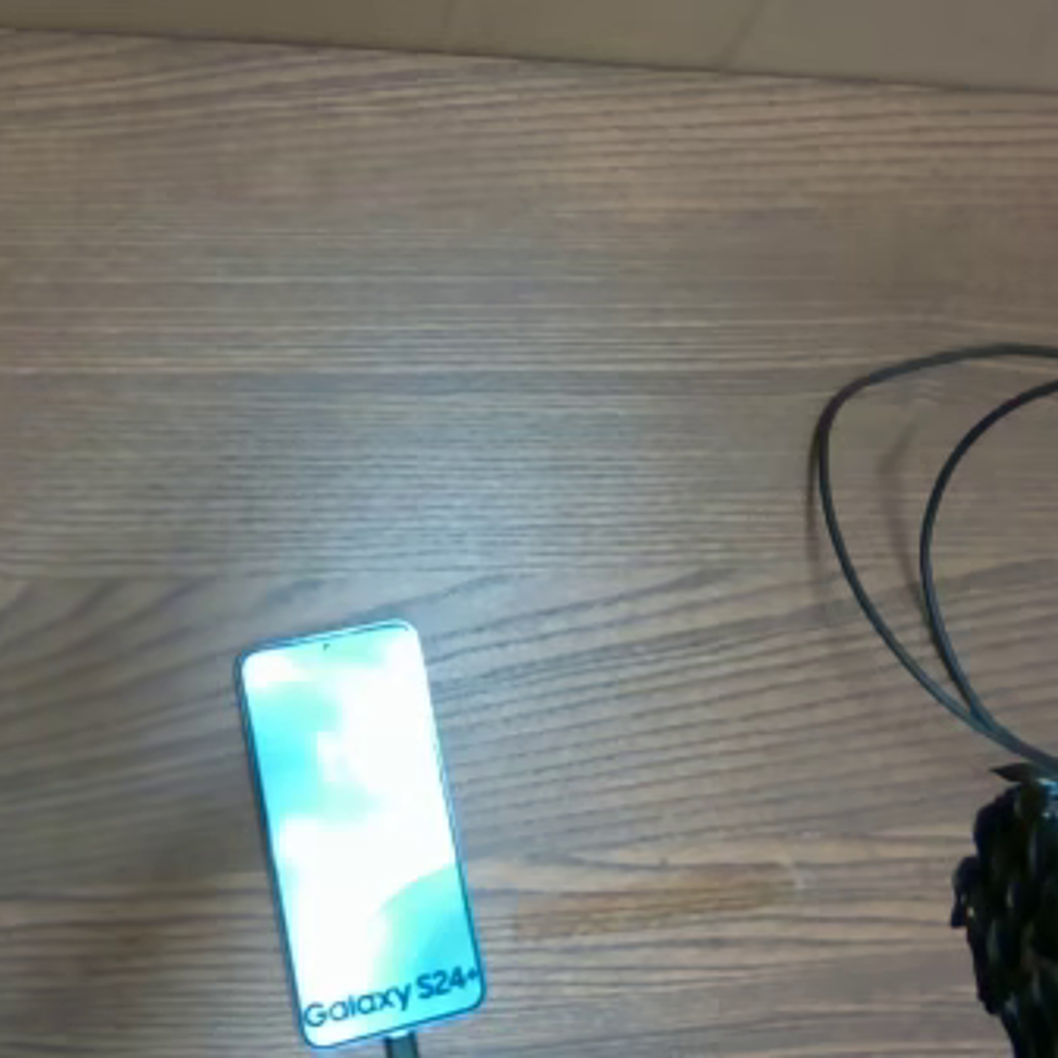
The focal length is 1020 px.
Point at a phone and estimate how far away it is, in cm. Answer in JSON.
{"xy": [337, 692], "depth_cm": 42.2}
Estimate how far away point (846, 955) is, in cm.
44.4
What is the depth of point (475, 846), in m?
0.43
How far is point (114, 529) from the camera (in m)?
0.43
